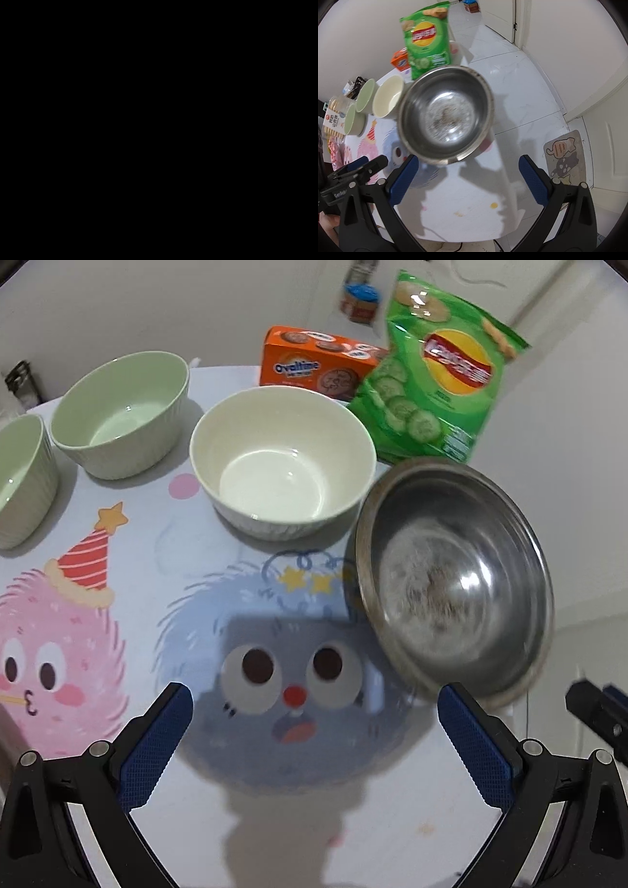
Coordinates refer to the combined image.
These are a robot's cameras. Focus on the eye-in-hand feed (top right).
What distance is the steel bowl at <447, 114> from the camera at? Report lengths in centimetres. Roughly 24.7 centimetres.
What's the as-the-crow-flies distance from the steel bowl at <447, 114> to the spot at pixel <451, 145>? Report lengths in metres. 0.066 metres or so.
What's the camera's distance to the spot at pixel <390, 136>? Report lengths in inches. Estimated at 10.5 inches.
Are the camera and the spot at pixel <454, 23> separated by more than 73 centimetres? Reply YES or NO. YES.
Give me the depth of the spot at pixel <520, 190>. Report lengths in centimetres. I'd say 73.5 centimetres.
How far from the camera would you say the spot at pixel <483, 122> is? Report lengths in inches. It's roughly 6.9 inches from the lens.
